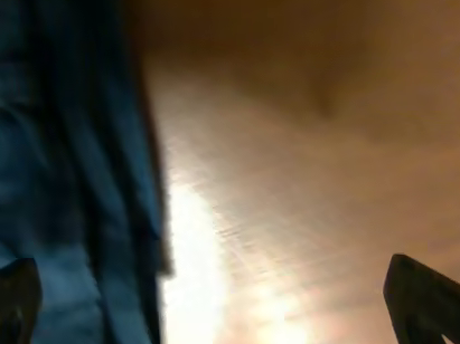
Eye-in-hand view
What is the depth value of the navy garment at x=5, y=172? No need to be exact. 11 cm
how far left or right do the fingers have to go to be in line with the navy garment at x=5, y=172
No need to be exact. 7 cm to the left
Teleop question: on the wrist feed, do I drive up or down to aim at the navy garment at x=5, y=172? up
